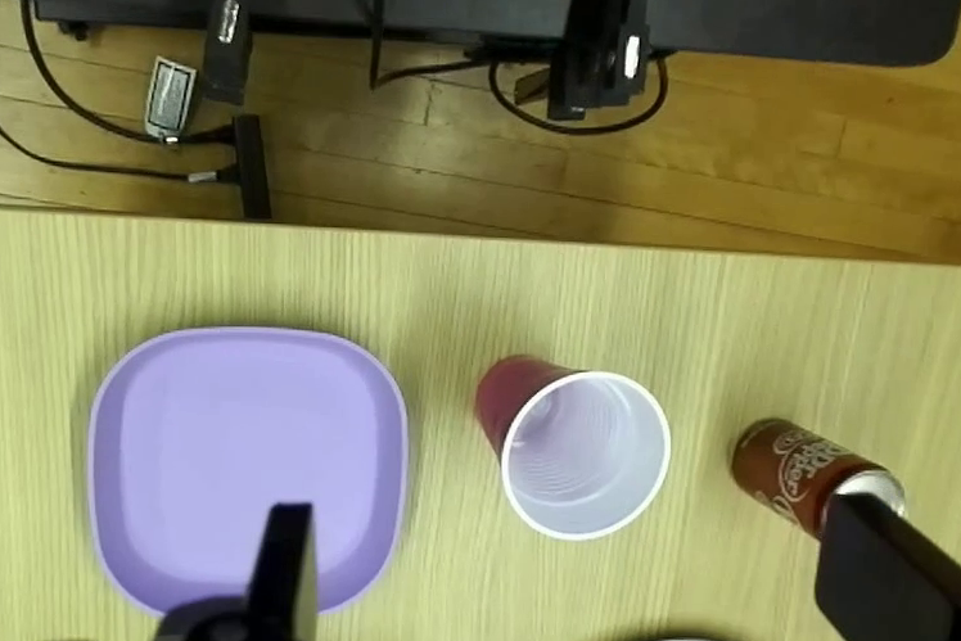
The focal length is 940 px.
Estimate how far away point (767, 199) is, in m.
1.363
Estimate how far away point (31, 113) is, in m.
1.180
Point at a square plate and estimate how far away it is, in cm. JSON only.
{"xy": [243, 445], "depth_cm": 57.3}
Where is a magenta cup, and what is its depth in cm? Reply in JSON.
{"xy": [576, 451], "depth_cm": 56.6}
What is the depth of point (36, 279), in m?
0.526
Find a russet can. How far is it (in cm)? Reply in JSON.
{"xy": [799, 466], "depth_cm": 57.4}
